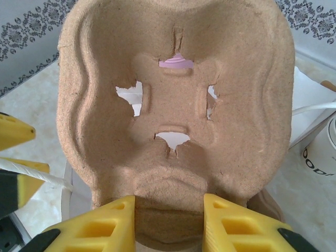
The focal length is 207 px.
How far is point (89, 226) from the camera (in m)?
0.07
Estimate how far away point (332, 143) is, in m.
0.30
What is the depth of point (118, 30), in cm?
10.3
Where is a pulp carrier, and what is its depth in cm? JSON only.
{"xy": [173, 105], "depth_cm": 12.9}
